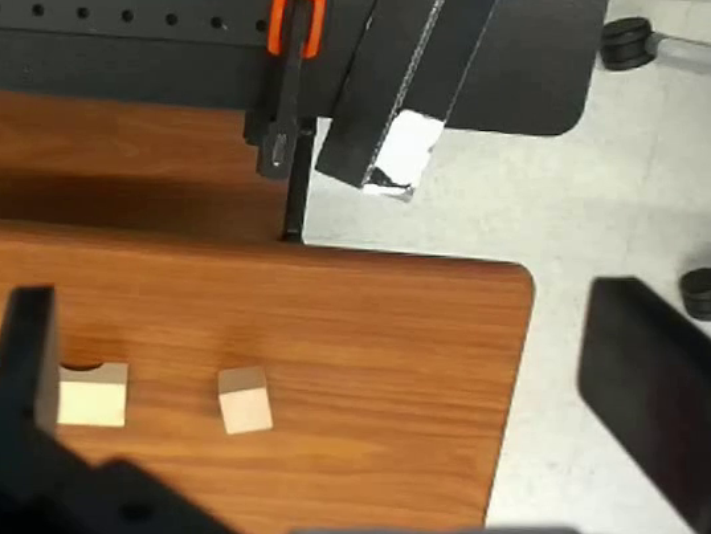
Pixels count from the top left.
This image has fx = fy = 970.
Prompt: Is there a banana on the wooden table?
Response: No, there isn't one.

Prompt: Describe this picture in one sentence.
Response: Dark gripper fingers hang over a wood-grain table with two small light-coloured blocks on it, next to a black surface holding an orange-and-black clamp-like tool.

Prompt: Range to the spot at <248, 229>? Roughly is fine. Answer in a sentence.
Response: The spot at <248, 229> appears at a camera distance of 30 inches.

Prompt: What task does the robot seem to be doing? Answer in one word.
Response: Grasping

